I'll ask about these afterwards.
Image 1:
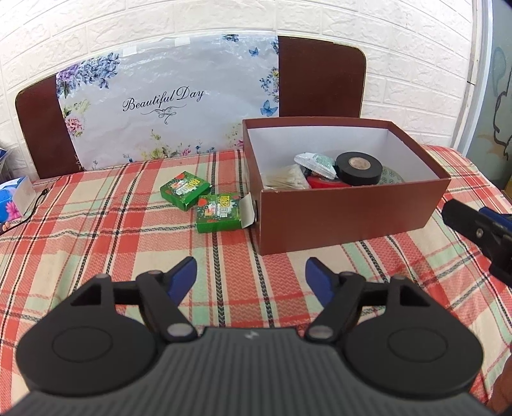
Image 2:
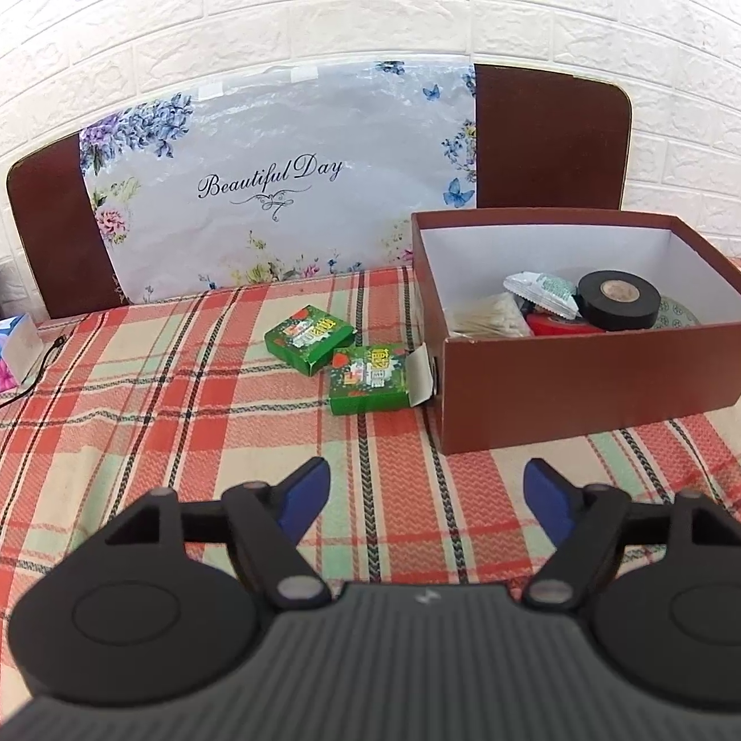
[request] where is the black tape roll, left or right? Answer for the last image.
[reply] Right.
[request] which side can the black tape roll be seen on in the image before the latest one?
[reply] Right.
